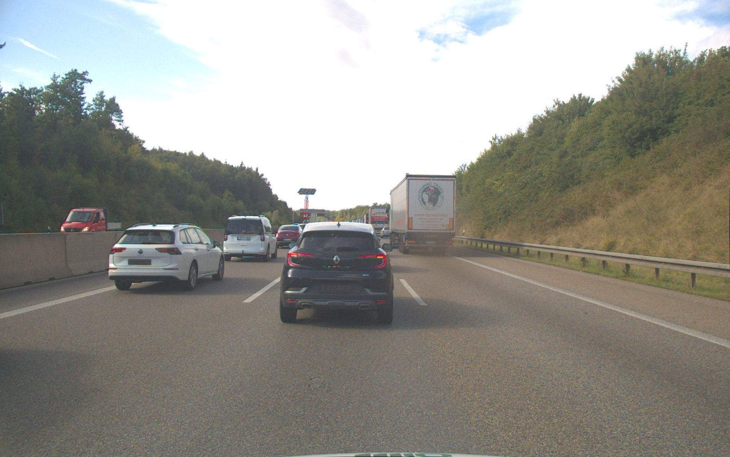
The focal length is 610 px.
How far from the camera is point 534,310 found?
11.4 metres

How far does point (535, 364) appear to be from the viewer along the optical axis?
6910 mm

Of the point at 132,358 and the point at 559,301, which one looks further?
the point at 559,301

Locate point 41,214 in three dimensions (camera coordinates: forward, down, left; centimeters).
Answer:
(5632, -86, 3021)

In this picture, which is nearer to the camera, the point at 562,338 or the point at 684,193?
the point at 562,338

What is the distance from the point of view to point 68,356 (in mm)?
7215

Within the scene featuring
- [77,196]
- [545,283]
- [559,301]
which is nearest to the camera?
[559,301]

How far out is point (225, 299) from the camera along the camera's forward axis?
12409 millimetres

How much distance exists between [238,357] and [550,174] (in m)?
52.0

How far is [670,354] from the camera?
294 inches

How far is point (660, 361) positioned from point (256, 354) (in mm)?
4749

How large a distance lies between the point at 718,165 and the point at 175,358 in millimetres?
30318

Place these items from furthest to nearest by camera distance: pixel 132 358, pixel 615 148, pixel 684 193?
1. pixel 615 148
2. pixel 684 193
3. pixel 132 358

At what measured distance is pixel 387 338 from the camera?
28.2 ft

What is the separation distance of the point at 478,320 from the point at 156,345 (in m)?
5.12

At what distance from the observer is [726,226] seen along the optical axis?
75.6ft

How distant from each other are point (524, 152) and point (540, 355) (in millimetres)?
74557

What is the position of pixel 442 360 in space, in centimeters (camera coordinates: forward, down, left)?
(703, 148, -82)

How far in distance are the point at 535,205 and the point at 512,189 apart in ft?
40.6

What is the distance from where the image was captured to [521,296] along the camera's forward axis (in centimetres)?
1369

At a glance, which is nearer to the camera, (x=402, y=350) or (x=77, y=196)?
(x=402, y=350)

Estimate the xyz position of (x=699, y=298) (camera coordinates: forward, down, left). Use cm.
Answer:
(1356, 156, -725)

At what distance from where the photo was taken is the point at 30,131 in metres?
70.0
